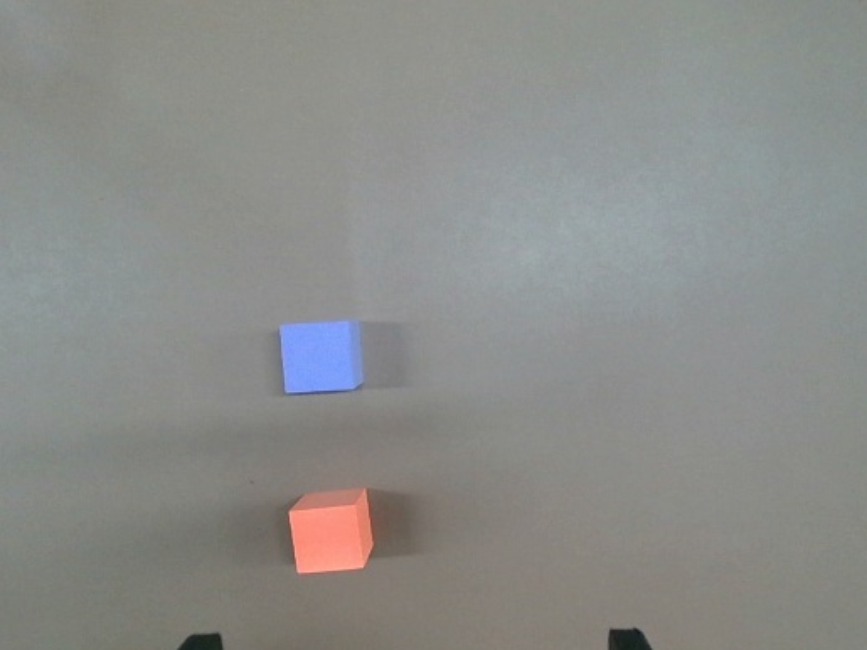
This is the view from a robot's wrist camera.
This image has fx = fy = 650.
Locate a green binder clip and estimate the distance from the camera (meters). not found
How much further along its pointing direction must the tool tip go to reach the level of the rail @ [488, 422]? not in this picture
